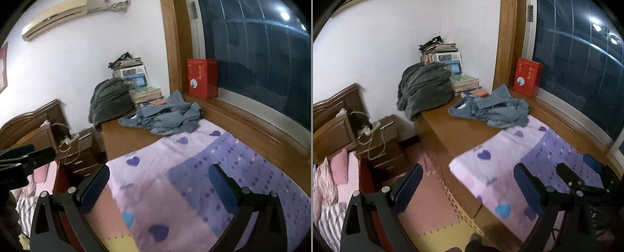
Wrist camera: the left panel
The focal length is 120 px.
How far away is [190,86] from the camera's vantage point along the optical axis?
0.551 m

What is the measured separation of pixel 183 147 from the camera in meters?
0.381

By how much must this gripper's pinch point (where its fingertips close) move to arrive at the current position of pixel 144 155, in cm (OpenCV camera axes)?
(-4.3, 4.7, 24.4)

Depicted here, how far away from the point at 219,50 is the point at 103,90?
685mm

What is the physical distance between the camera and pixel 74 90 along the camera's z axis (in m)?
0.974

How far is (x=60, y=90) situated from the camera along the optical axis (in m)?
0.901

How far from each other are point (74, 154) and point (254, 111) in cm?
128.9

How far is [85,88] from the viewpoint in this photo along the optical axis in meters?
1.022

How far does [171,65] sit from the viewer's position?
0.555 metres

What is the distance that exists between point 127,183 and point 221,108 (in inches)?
16.77

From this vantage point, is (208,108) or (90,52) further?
(90,52)

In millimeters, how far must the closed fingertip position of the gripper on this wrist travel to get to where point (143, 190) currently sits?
182

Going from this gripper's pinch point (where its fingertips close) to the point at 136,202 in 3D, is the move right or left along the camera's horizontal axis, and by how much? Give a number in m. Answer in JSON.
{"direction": "left", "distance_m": 0.048}

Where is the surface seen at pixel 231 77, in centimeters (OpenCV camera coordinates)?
(33.2, -23.3, 42.0)

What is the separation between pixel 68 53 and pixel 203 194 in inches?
57.79

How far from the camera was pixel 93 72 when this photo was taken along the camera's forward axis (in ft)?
3.254

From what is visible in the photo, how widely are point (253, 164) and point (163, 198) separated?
28.1 centimetres

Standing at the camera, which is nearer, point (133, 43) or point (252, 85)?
point (252, 85)

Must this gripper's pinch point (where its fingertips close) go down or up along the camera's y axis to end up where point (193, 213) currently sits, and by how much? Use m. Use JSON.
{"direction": "down", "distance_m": 0.143}

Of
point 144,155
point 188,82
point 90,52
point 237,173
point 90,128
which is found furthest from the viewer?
point 90,128

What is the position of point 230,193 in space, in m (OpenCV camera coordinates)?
(0.053, 0.046, 0.065)

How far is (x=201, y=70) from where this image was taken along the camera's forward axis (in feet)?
1.461

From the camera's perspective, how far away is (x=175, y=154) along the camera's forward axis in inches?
14.05

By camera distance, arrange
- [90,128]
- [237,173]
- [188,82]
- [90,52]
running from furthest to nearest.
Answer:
[90,128] > [90,52] > [188,82] > [237,173]

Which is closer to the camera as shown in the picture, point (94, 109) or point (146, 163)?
point (146, 163)

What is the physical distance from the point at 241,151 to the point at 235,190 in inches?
12.99

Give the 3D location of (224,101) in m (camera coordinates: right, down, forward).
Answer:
(0.328, -0.138, 0.500)
